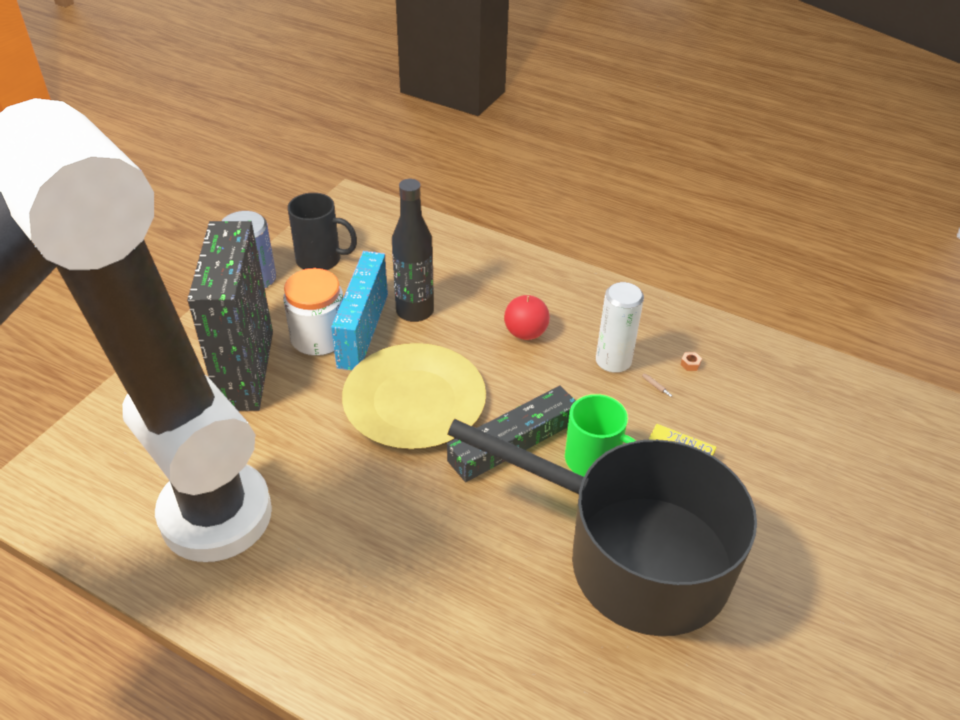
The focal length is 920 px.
**Question:** What's the distance to the pot at <649, 529> from the camera position? Use a full sentence.
**Answer:** The range from the camera to the pot at <649, 529> is 3.8 ft.

**Question:** Tell me the distance from the viewpoint to the mug at <596, 422>. Tell me briefly.
**Answer:** The camera depth at the mug at <596, 422> is 4.1 ft.

**Question:** Please report the distance between the lens and the surface at <708, 545>. Use a full sentence.
**Answer:** Relative to the camera, the surface at <708, 545> sits at a depth of 3.7 ft.

**Question:** How far is the surface at <335, 440> away from the jar at <312, 309>? Use a full sentence.
**Answer:** As the crow flies, the surface at <335, 440> to the jar at <312, 309> is 0.6 ft.

**Question:** Please tell me the depth of the jar at <312, 309> as seen from the camera. Use a full sentence.
**Answer:** The jar at <312, 309> has a depth from the camera of 4.3 ft.

